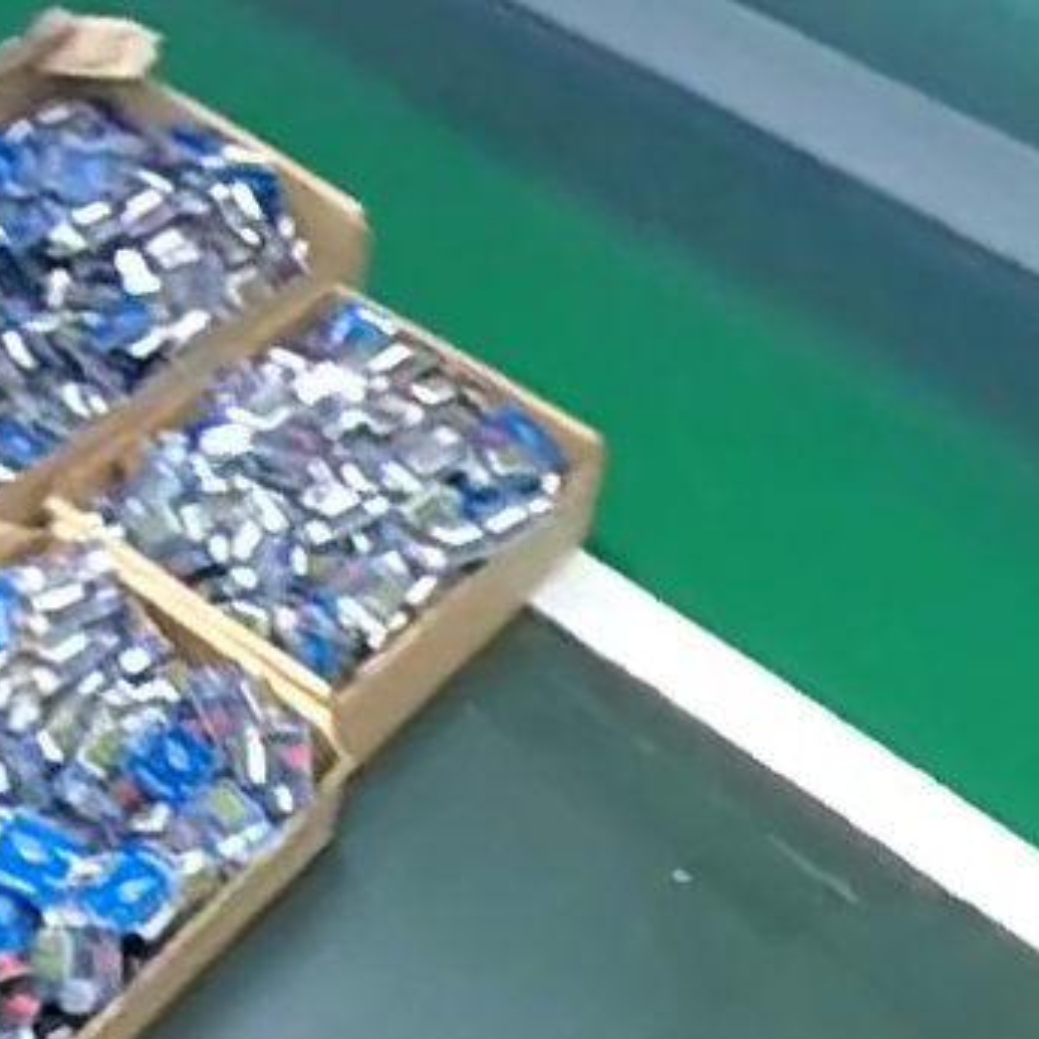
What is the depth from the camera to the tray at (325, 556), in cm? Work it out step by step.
Edge pixels: (204, 384), (504, 629)
True span parallel to the image plane: about 14.2 cm
Span in the image = sqrt((504 - 204)^2 + (629 - 384)^2) = 387 px
Focal length: about 1720 px
Depth = focal length * true span / span in the image = 1720 * 14.2 / 387 = 63.1 cm
